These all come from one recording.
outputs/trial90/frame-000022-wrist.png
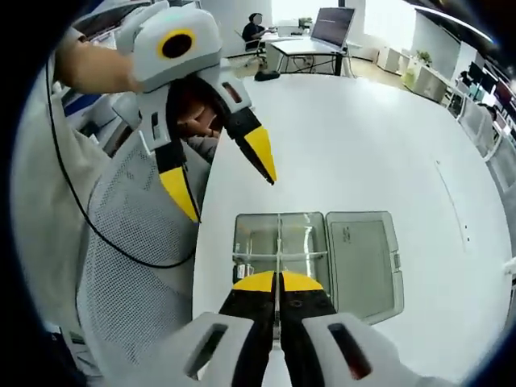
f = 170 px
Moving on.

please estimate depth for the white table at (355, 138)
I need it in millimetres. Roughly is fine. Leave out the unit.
349
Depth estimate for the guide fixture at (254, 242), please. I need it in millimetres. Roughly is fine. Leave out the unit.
250
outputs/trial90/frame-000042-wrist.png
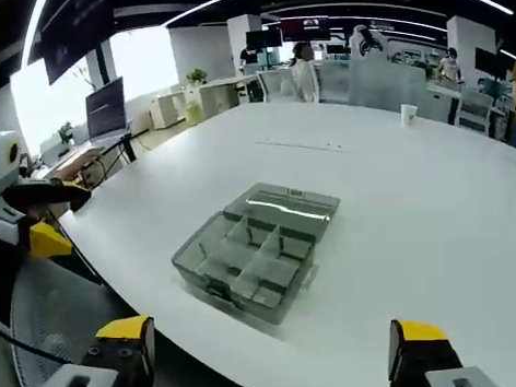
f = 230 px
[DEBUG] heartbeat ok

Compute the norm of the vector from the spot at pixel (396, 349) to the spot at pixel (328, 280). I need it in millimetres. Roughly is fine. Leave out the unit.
214
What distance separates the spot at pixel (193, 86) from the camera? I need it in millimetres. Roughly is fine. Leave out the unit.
3802
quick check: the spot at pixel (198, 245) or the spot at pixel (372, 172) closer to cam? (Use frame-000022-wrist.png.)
spot at pixel (198, 245)
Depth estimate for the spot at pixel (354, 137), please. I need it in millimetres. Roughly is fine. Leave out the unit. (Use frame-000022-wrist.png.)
351
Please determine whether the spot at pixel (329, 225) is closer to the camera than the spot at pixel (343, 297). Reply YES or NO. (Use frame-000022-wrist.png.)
NO
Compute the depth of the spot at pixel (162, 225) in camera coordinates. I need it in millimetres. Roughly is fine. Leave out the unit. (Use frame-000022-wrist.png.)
249
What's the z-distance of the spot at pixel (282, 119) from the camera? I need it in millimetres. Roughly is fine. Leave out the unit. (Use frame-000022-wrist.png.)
399
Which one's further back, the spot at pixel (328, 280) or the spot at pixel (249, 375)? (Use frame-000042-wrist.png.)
spot at pixel (328, 280)
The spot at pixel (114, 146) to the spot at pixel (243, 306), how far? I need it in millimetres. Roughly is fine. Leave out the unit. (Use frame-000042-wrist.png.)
864
